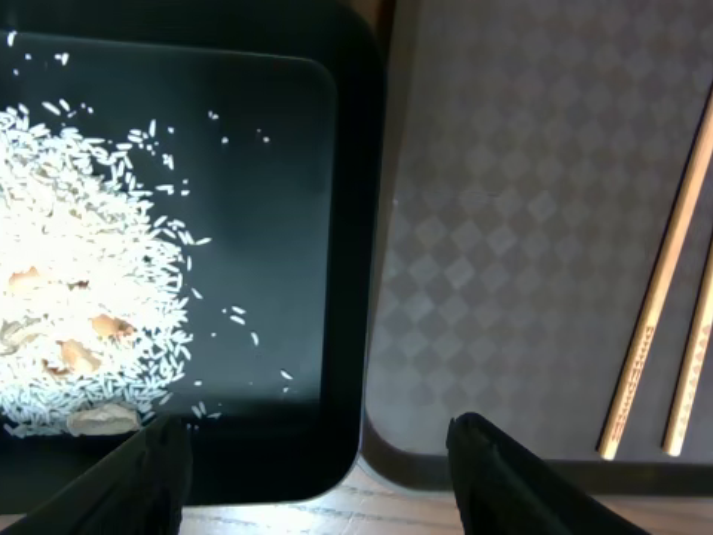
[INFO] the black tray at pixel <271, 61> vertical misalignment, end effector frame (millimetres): up by 61
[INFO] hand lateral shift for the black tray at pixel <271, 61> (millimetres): left by 18
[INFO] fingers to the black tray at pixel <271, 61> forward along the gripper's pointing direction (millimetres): 143
